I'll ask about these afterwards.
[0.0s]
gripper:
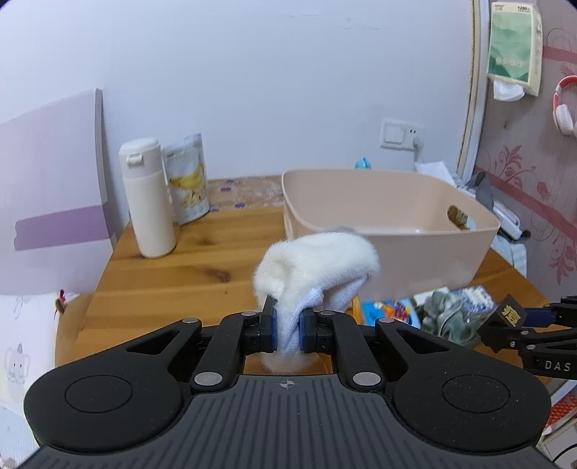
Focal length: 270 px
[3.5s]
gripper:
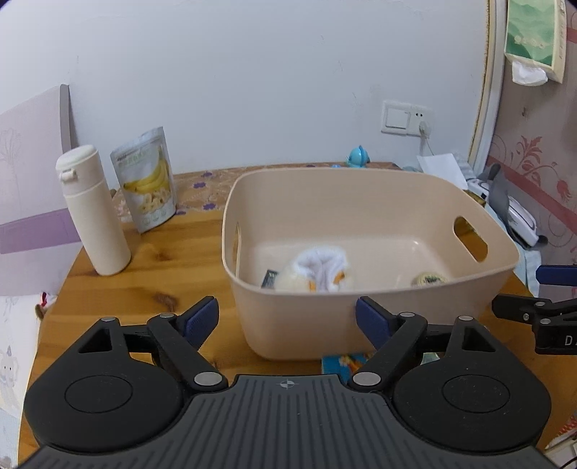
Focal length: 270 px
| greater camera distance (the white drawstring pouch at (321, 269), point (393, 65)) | point (393, 65) |
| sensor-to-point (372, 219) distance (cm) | 37.4 |
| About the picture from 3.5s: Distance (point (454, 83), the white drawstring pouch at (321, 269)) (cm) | 74.5 |
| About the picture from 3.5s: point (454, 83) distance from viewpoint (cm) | 59.1 |
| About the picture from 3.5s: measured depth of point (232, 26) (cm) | 43.4 |
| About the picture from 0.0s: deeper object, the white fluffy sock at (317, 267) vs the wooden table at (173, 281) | wooden table |
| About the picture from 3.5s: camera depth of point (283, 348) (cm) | 21.7 |
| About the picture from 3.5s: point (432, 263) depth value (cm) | 35.7 |
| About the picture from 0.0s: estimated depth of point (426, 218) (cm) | 45.8 |
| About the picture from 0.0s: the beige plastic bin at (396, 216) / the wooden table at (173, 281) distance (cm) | 39.1 |
